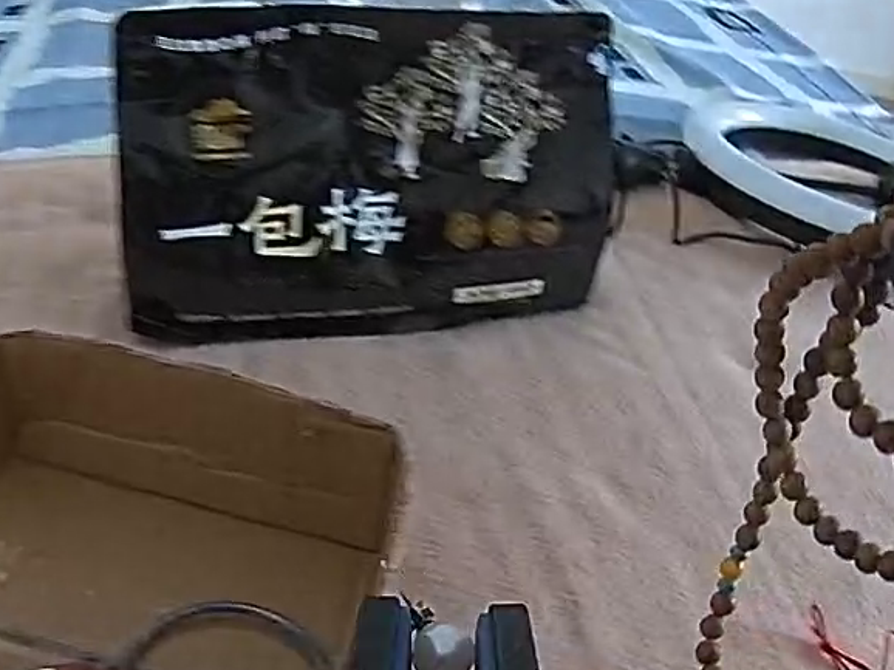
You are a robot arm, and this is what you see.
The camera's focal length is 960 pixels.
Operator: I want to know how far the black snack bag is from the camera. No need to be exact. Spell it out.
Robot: Forty-two centimetres
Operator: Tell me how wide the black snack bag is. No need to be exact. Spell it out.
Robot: Fifteen centimetres
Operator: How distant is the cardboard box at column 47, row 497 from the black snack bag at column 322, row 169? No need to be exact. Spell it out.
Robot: Nineteen centimetres
